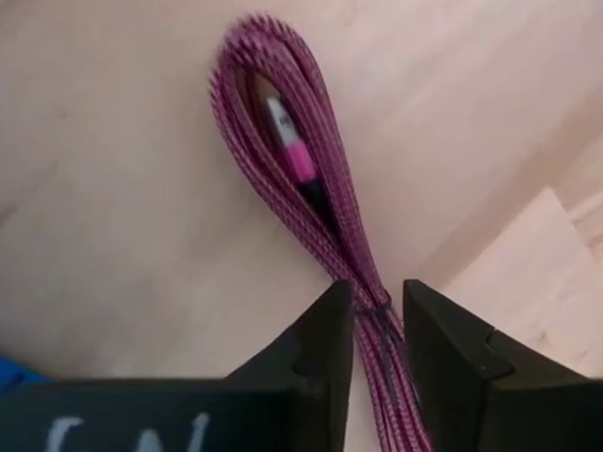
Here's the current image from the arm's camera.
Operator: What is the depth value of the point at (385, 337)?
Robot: Roughly 12.9 cm.
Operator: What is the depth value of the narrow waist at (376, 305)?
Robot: Roughly 12.5 cm.
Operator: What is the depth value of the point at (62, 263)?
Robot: Roughly 11.4 cm.
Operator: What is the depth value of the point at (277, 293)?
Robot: Roughly 12.7 cm.
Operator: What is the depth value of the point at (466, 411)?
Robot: Roughly 6.4 cm.
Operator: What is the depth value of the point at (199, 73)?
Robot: Roughly 10.8 cm.
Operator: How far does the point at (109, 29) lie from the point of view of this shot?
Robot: Roughly 10.2 cm.
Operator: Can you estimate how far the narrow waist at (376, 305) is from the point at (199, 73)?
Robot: Roughly 8.3 cm.
